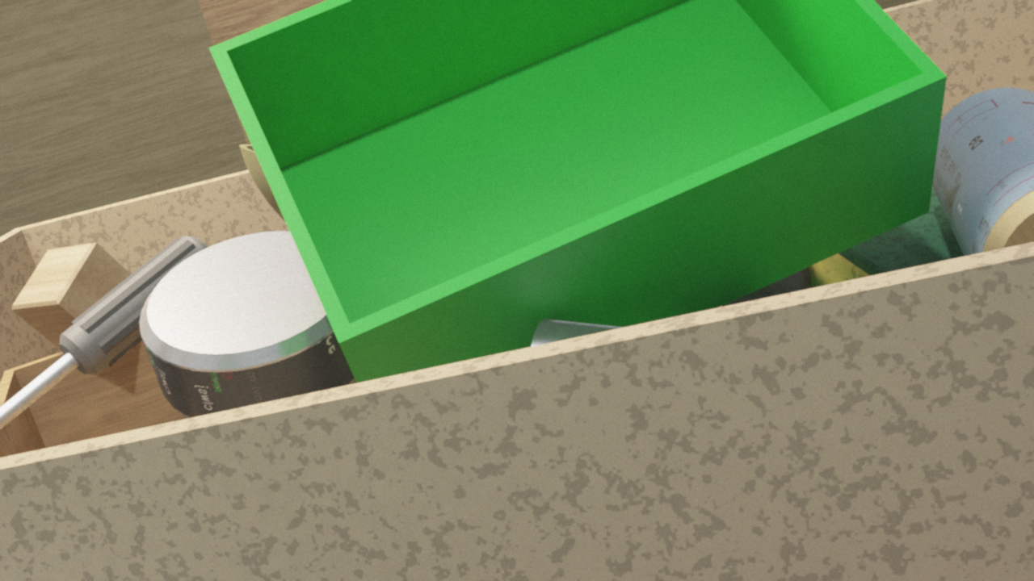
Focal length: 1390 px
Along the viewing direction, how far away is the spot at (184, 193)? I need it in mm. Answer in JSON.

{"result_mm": 768}

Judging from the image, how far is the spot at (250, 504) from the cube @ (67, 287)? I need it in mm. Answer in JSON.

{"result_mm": 320}

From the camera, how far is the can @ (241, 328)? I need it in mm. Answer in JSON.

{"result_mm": 500}

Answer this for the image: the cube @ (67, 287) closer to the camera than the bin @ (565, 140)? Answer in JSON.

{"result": false}

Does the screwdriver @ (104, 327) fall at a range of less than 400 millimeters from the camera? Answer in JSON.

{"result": false}

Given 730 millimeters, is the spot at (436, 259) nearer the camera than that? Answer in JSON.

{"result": true}

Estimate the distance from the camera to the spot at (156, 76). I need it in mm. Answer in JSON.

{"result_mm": 3518}

